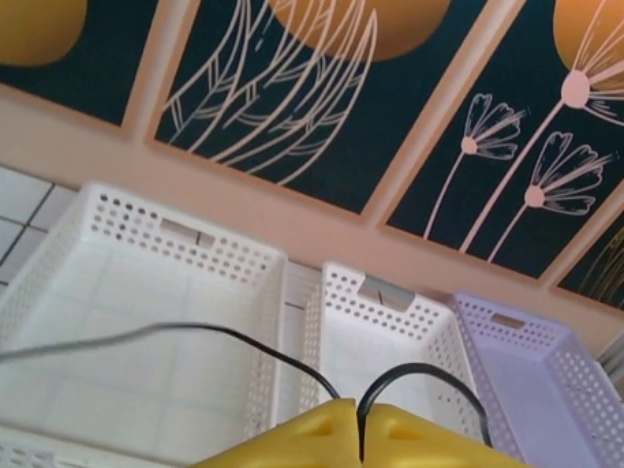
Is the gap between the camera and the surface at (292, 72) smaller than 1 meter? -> Yep
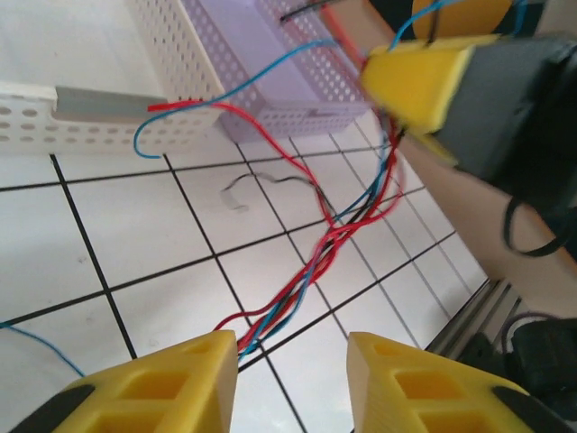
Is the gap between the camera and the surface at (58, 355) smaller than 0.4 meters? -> Yep
